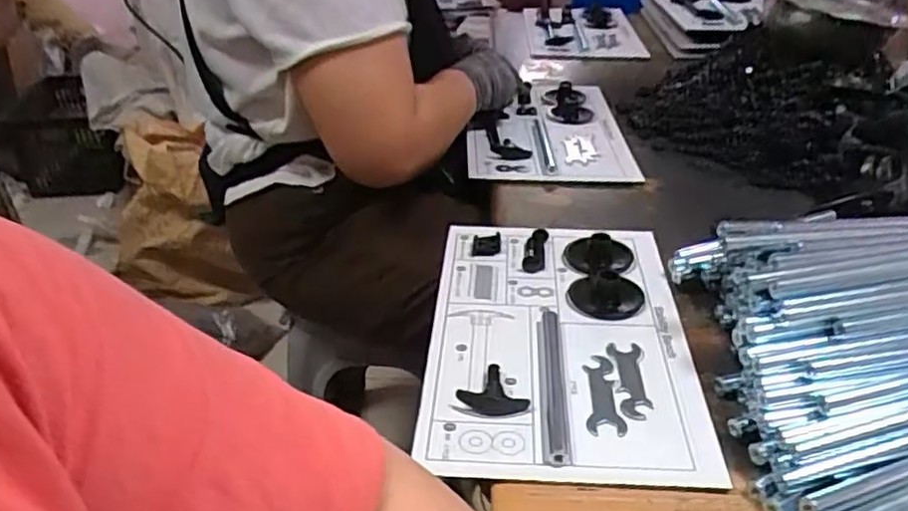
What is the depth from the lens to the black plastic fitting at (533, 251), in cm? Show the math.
Edges: (537, 228), (531, 273)
Physical size across the line of sight ~ 4.7 cm
Size in the image = sqrt((537 - 531)**2 + (273 - 228)**2) = 45 px
Focal length ~ 690 px
Depth = focal length * physical size / size in the image = 690 * 4.7 / 45 = 72.1 cm
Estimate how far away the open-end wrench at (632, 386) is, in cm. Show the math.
Edges: (614, 344), (633, 420)
Physical size across the line of sight ~ 6.4 cm
Size in the image = sqrt((633 - 614)**2 + (420 - 344)**2) = 78 px
Depth = focal length * physical size / size in the image = 690 * 6.4 / 78 = 56.6 cm
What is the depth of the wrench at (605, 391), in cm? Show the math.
Edges: (594, 356), (597, 436)
Physical size across the line of sight ~ 6.4 cm
Size in the image = sqrt((597 - 594)**2 + (436 - 356)**2) = 80 px
Depth = focal length * physical size / size in the image = 690 * 6.4 / 80 = 55.2 cm
